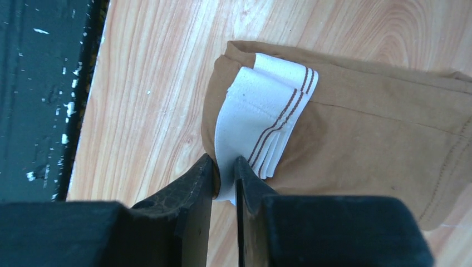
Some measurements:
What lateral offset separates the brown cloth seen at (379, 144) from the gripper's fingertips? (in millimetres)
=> right: 100
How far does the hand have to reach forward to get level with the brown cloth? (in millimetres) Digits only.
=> 10
